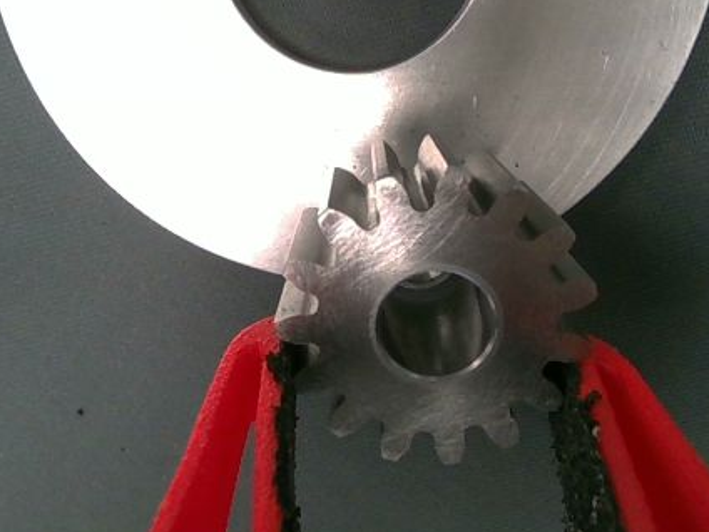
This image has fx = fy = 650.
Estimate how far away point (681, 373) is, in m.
0.144
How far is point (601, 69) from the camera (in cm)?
11.7
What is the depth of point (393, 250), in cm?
8.1
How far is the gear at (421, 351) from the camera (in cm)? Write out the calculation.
True size ≈ 4.6 cm
Edges: (390, 459), (480, 154)
Apparent size = √((480 − 390)² + (459 − 154)²) = 318 px
Depth = focal length × true size ÷ apparent size = 650 × 4.6 ÷ 318 = 9.4 cm
